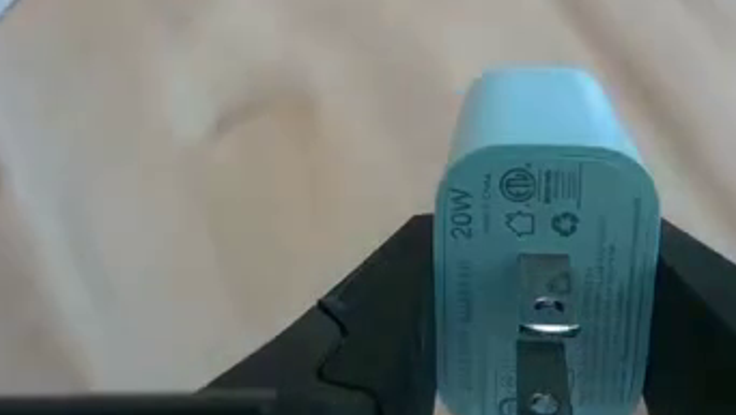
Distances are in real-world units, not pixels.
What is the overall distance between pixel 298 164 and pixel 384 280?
13.9 cm

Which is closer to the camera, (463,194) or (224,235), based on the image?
(463,194)

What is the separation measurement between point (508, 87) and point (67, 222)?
0.153 meters

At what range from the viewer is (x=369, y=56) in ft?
0.747

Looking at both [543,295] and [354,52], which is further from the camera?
[354,52]

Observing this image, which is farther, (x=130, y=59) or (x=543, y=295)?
(x=130, y=59)

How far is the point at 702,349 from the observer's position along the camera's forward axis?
0.072m

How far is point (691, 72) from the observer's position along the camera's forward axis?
0.732 feet

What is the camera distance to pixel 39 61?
23.0 centimetres

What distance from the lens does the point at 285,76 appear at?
0.226m

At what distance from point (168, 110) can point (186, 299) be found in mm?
58

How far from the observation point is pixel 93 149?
0.221 meters

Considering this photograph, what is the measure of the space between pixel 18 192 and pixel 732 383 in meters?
0.205

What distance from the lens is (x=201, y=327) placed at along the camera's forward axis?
0.678 feet

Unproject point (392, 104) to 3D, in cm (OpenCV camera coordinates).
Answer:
(0.8, -3.3, 22.3)

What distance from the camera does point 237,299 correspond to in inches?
8.20

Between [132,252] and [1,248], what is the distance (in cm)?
3.5

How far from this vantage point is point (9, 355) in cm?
20.7

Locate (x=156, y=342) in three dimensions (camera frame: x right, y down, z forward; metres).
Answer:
(-0.056, 0.036, 0.206)

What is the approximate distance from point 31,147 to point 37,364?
6.2 centimetres

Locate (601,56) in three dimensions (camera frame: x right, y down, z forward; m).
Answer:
(0.079, -0.051, 0.225)
